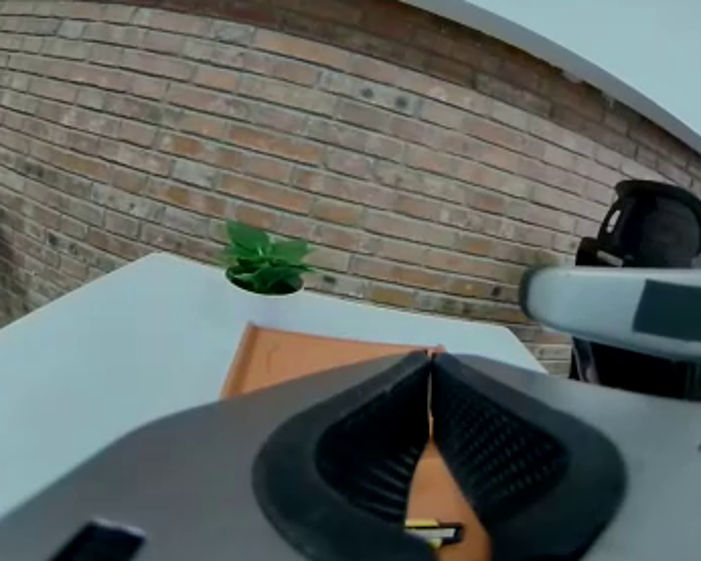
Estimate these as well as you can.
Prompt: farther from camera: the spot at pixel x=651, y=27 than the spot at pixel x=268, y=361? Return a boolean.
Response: True

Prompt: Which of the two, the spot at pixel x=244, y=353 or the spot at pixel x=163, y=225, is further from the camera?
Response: spot at pixel x=163, y=225

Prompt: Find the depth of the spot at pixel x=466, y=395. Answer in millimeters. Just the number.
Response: 90

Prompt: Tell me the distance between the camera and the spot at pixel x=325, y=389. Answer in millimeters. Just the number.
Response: 91

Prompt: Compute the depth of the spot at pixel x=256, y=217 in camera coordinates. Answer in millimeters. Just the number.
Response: 744

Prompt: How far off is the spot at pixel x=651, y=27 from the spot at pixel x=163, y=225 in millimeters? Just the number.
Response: 1451

